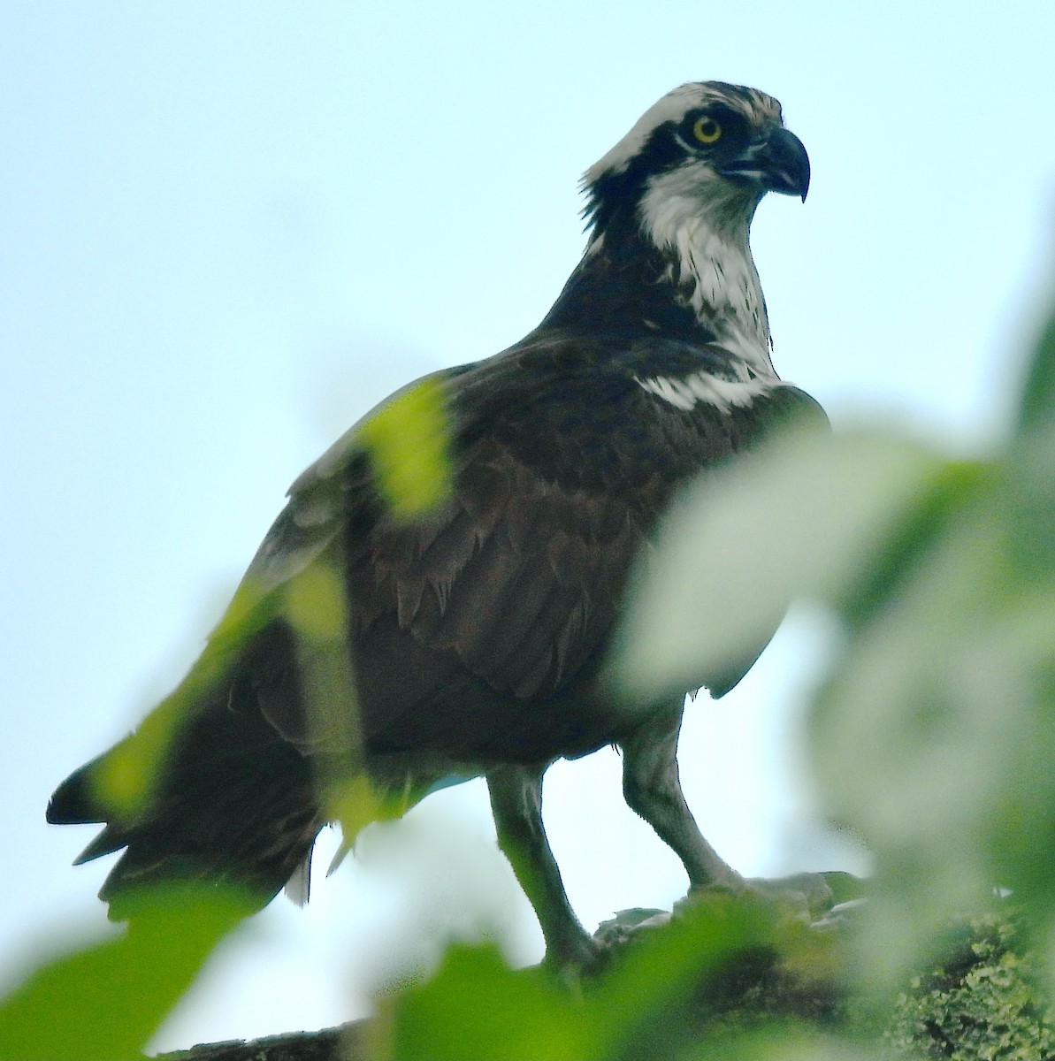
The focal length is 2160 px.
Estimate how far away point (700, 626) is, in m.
0.532
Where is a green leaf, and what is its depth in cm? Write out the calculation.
Position in the image: (764, 552)
Opposite edges: (618, 667), (905, 440)
Span in the image = sqrt((905 - 618)**2 + (667 - 440)**2) = 366 px
Real span ~ 9.0 cm
Distance = focal length * real span / span in the image = 2160 * 9.0 / 366 = 53.1 cm
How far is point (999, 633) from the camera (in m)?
0.523
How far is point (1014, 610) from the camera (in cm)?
52.3
